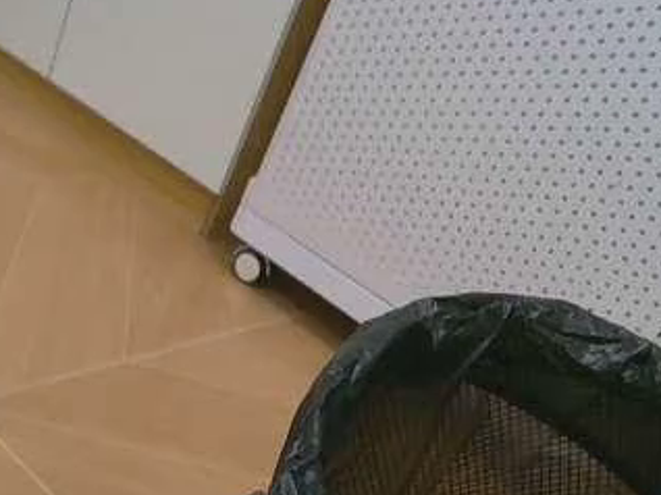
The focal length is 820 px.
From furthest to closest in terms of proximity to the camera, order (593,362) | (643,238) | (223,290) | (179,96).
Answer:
(179,96)
(223,290)
(643,238)
(593,362)

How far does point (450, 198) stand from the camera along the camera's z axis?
97.9cm

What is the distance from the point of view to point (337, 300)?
1.06 m

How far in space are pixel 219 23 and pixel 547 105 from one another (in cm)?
48.1

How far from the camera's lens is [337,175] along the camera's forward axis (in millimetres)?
1052

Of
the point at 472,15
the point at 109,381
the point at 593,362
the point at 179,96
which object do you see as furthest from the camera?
the point at 179,96

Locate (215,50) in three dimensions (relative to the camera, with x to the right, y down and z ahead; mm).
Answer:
(-163, -273, 1167)

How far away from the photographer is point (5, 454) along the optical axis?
64.0 centimetres

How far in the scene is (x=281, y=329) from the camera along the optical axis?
106.9 centimetres

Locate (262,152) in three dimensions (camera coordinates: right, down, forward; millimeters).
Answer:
(-97, -132, 1179)

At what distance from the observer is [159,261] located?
1.09m

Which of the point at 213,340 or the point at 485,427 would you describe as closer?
the point at 485,427

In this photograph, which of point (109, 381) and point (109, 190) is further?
point (109, 190)

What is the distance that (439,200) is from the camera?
987mm

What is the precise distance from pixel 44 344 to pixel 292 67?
52.9 centimetres

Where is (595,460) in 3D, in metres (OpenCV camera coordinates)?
(0.086, 0.070, 0.270)

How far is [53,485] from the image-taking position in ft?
2.07

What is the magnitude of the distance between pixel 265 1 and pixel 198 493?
684 millimetres

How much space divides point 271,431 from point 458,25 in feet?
1.63

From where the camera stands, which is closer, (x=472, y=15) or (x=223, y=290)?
(x=472, y=15)

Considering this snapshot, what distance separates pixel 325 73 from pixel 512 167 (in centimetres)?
26.7

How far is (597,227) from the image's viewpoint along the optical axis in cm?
90.0

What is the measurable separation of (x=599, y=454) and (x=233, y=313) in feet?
2.67
